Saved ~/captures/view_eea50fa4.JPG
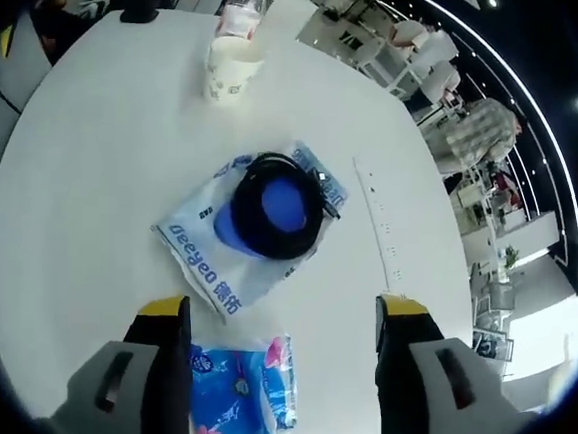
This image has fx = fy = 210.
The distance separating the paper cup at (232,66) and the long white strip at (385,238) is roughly 35.6 cm.
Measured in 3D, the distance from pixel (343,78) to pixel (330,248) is 53.4 cm.
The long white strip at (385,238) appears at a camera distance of 34.9 cm.
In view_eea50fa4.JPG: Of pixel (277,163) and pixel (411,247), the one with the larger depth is pixel (411,247).
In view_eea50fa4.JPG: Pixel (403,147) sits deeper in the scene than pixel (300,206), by 30.9 cm.
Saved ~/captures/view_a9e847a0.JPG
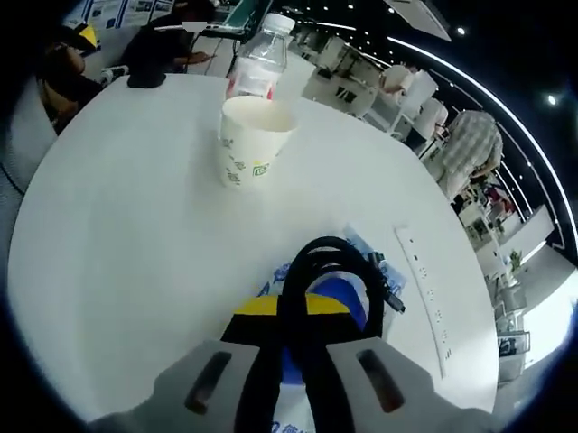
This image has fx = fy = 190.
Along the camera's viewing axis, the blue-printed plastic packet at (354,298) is 16.0 cm out.
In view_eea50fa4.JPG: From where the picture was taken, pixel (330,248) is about 27.8 cm away.
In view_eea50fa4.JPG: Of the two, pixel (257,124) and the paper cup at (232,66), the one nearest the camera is the paper cup at (232,66).
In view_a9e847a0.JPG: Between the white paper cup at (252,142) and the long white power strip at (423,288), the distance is 30.4 cm.
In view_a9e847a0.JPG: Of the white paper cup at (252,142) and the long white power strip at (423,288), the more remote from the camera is the long white power strip.
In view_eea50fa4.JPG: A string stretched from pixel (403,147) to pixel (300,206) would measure 49.9 cm.
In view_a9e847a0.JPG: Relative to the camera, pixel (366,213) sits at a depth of 26.7 cm.
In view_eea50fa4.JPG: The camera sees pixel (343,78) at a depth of 52.6 cm.
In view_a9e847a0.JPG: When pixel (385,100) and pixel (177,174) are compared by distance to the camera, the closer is pixel (177,174).
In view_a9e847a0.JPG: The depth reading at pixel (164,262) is 12.2 cm.
